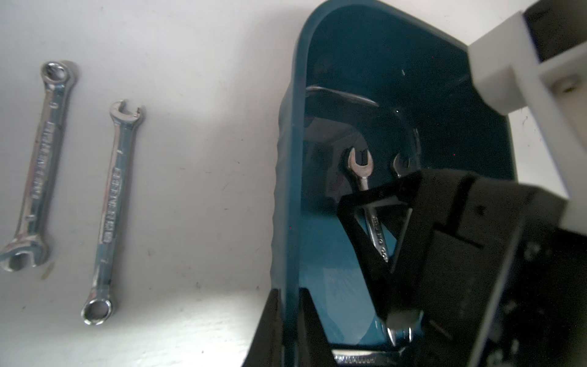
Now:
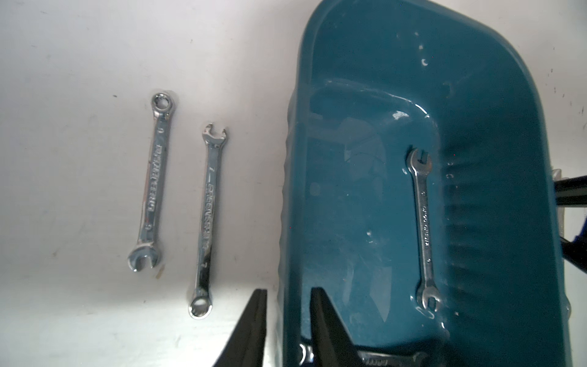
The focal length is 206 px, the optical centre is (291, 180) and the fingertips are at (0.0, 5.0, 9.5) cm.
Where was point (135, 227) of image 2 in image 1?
[14, 219]
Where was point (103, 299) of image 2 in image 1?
out of view
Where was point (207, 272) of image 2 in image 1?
[110, 270]
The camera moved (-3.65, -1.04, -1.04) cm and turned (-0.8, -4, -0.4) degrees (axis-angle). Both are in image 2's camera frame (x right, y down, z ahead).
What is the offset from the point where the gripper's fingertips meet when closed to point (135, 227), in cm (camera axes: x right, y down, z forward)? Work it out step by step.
Match in image 1: (14, 219)
Lens distortion: small
Corrected for the turn = (14, 219) rotated by (0.8, 4, 0.4) degrees = (51, 211)
Disparity in x = 51 - 135 = -84 px
Pixels from centre = 51 - 291 = -240 px
Depth = (focal length * move right - pixels from centre * move ahead) / disparity = (206 * (-3.65) - (-240) * (-1.04)) / (-84) = (-751.9 - 249.6) / (-84) = -1001.5 / (-84) = 11.9 cm
Right of the camera = (x - centre x) * depth / focal length = (135 - 291) * 11.9 / 206 = -9.0 cm
Down from the camera = (y - centre y) * depth / focal length = (227 - 180) * 11.9 / 206 = 2.7 cm
Offset = (right, down, depth) - fingertips = (-9.0, 2.7, 11.9) - (0.0, 5.0, 9.5) = (-9.0, -2.3, 2.4) cm
Between the fingers? no
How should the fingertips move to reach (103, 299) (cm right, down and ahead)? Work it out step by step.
Match in image 1: out of view, so can't triangulate
Estimated depth: about 11.1 cm
Right of the camera: about -10.2 cm
Down from the camera: about 6.1 cm
Offset = (right, down, depth) - fingertips = (-10.2, 6.1, 11.1) - (0.0, 5.0, 9.5) = (-10.2, 1.1, 1.6) cm
Between the fingers? no
